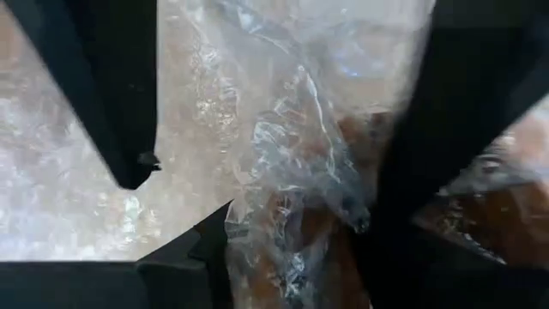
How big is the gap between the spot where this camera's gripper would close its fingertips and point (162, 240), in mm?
112

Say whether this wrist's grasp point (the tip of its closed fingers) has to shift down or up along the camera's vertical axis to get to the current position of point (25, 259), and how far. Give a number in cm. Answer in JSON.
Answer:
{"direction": "down", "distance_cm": 4.6}

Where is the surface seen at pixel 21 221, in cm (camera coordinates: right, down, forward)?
(-16.4, 4.1, 17.6)

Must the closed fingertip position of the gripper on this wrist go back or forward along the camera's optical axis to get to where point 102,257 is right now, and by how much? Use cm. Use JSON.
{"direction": "forward", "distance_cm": 6.6}

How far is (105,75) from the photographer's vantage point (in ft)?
0.22

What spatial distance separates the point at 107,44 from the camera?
0.07 metres

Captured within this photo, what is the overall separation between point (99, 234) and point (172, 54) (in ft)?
0.41

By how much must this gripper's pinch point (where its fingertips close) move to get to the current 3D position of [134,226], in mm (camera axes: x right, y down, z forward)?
(-102, 25, 68)

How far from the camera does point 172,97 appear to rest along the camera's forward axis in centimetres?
17.9

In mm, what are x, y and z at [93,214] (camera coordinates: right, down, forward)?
(-119, 37, 178)

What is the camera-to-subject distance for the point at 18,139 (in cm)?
18.0

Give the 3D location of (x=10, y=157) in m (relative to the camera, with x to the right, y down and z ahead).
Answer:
(-0.173, 0.000, 0.179)

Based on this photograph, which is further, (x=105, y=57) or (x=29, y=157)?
(x=29, y=157)

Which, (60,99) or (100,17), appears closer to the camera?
(100,17)

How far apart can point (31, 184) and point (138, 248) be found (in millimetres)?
81

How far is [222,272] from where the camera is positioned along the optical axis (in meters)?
0.07

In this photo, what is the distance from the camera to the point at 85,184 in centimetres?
17.9

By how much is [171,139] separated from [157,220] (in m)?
0.05

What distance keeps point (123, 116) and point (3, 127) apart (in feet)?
0.57

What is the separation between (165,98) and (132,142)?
112 mm

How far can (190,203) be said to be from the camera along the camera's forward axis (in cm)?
17.6

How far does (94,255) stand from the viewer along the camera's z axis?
176mm

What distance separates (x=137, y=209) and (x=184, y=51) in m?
0.10

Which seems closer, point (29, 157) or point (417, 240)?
point (417, 240)

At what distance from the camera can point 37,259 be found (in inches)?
7.09
